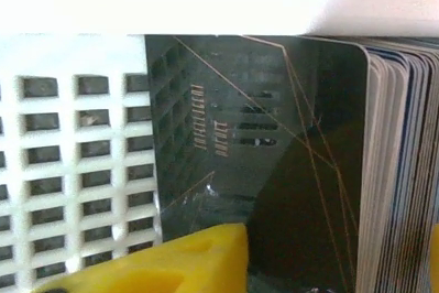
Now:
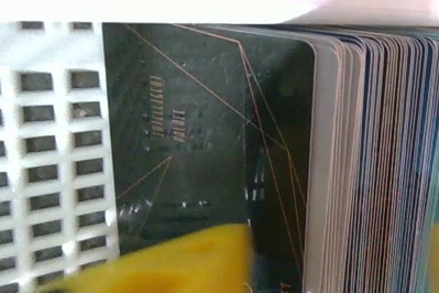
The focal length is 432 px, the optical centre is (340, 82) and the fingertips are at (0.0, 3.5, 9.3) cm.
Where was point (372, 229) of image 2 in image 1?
[403, 261]
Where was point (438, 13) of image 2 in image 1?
out of view
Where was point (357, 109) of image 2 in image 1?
[396, 134]
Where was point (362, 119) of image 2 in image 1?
[400, 144]
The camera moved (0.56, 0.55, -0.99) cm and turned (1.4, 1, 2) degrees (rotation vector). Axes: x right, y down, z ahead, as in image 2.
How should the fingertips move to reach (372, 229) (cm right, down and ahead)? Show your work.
Same point in image 1: (403, 261)
Lens distortion: small
Corrected for the turn = (403, 261) rotated by (-1.4, -1, -2) degrees = (402, 271)
Parallax in y = 271 − 229 = 42 px
Pixels from centre = 271 − 82 = 189 px
Depth = (focal length × move down − pixels from centre × move ahead) ÷ parallax = (432 × 0.55 − 189 × (-0.99)) ÷ 42 = (237.6 − (-187.11)) ÷ 42 = 424.71 ÷ 42 = 10.1 cm
Right of the camera = (x − centre x) × depth ÷ focal length = (372 − 340) × 10.1 ÷ 432 = 0.7 cm
Down from the camera = (y − centre y) × depth ÷ focal length = (229 − 82) × 10.1 ÷ 432 = 3.4 cm
Offset = (right, down, depth) − fingertips = (0.7, 3.4, 10.1) − (0.0, 3.5, 9.3) = (0.7, -0.1, 0.8) cm
Between the fingers? maybe
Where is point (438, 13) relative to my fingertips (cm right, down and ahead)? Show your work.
Same point in image 1: out of view, so can't triangulate
Depth by eye ≈ 11.1 cm
Right of the camera = (x − centre x) × depth ÷ focal length = (438 − 340) × 11.1 ÷ 432 = 2.5 cm
Down from the camera = (y − centre y) × depth ÷ focal length = (13 − 82) × 11.1 ÷ 432 = -1.8 cm
Offset = (right, down, depth) − fingertips = (2.5, -1.8, 11.1) − (0.0, 3.5, 9.3) = (2.5, -5.3, 1.8) cm
Between the fingers? no
